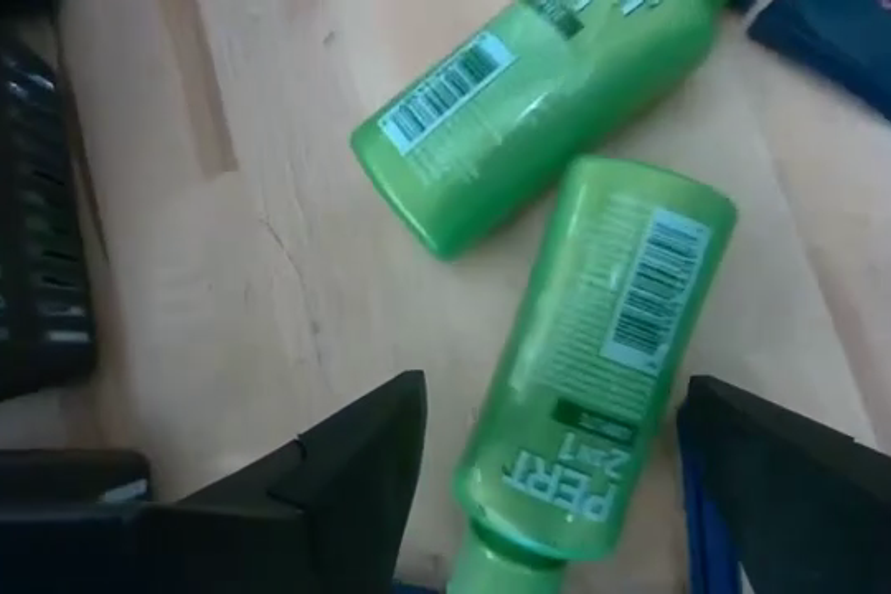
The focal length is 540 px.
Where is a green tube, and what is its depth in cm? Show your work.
Pixel: (642, 223)
Endpoints: (501, 360), (659, 419)
Span in pixels = sqrt((659 - 501)**2 + (419 - 360)**2) = 169 px
Physical span ~ 3.3 cm
Distance from the camera = focal length * physical span / span in pixels = 540 * 3.3 / 169 = 10.5 cm
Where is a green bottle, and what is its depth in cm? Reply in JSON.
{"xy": [469, 142], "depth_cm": 11.3}
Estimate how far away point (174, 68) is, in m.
0.16
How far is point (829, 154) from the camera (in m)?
0.13
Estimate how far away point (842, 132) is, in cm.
13.0
